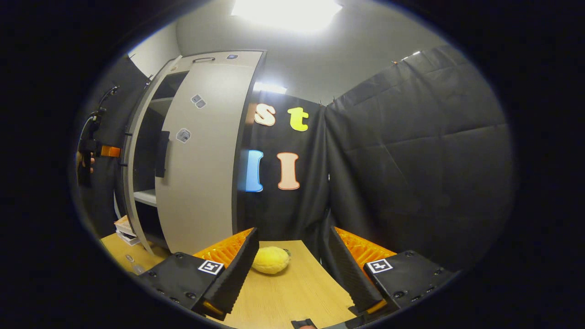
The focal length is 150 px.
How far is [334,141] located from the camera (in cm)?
114.4

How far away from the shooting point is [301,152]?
3.837 ft

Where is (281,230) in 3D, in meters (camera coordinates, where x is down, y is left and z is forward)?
(0.567, 0.091, 1.061)

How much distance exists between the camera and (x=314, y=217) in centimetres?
111.3

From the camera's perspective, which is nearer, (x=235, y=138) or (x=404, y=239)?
(x=235, y=138)

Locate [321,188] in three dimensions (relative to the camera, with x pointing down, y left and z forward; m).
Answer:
(0.193, -0.234, 1.142)

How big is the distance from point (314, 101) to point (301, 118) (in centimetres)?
52.4

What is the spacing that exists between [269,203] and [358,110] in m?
0.996

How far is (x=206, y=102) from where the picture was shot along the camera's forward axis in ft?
1.165

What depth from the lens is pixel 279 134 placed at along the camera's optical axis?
1.117m

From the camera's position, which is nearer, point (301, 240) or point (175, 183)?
point (175, 183)

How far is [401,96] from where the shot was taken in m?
0.547

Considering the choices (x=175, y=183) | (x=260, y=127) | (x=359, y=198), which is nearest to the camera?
(x=175, y=183)

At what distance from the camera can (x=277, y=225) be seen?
1050 millimetres

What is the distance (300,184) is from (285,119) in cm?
61.5

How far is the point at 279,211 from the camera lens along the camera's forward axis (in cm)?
105.6

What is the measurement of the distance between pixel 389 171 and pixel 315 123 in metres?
0.849

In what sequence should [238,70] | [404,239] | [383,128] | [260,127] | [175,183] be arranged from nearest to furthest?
[175,183], [238,70], [404,239], [383,128], [260,127]

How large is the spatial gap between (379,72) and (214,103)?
1.036 metres

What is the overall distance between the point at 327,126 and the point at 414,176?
3.075ft

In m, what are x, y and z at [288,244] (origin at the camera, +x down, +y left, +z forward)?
(0.632, 0.034, 0.922)

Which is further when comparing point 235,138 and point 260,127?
point 260,127

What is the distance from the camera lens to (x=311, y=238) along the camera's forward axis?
1.112 metres
